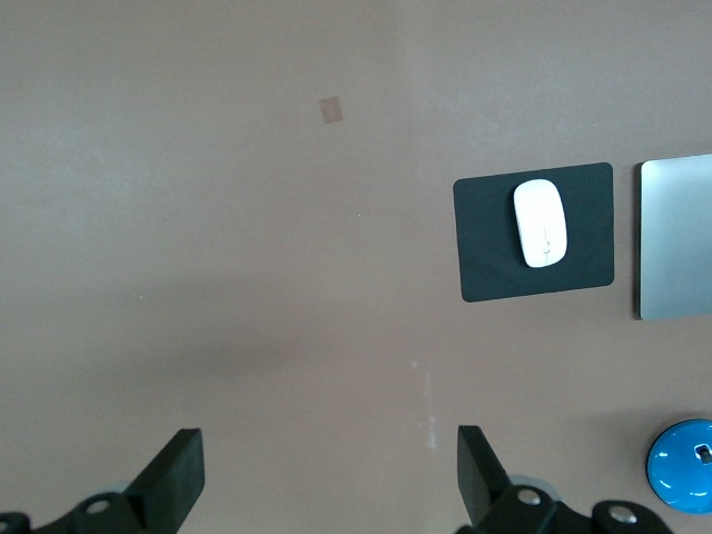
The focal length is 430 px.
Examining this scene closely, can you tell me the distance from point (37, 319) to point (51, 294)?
0.140 feet

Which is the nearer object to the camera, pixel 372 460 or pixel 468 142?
pixel 468 142

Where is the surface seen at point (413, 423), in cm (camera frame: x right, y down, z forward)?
(7.6, 21.5, 61.0)

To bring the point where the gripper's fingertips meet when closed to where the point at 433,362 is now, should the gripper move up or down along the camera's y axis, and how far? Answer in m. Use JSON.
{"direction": "down", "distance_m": 0.062}

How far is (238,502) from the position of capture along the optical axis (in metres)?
0.630

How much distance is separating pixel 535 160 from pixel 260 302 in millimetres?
398

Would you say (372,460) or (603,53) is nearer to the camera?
(603,53)

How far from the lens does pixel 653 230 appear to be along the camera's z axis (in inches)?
22.00

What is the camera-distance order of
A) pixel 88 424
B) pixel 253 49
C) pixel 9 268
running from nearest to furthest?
1. pixel 253 49
2. pixel 9 268
3. pixel 88 424

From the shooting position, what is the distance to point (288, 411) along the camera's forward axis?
23.74 inches

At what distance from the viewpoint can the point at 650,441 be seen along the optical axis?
0.622 metres

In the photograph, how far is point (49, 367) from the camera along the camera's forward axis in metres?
0.585

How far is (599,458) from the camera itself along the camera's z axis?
24.70 inches

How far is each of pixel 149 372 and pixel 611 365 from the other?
641 mm

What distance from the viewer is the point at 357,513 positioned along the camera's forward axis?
2.091ft

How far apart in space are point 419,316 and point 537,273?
6.56 inches

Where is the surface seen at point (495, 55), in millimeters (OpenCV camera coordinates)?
(164, -261, 516)

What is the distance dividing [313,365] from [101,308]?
291mm

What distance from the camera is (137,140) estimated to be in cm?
52.9

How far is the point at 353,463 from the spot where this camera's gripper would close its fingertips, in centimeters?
50.4

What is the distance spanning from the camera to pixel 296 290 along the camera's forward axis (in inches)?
22.42

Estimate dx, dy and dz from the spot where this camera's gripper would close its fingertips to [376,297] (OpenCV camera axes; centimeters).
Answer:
(3.3, -2.8, 40.9)

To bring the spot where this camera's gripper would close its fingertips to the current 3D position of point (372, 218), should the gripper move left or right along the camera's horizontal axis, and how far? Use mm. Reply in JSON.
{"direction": "right", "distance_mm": 26}

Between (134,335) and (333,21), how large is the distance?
0.474 metres

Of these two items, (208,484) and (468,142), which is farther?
(208,484)

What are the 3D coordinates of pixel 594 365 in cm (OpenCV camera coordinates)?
(32.8, 13.1, 59.8)

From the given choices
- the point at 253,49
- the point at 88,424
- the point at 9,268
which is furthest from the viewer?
the point at 88,424
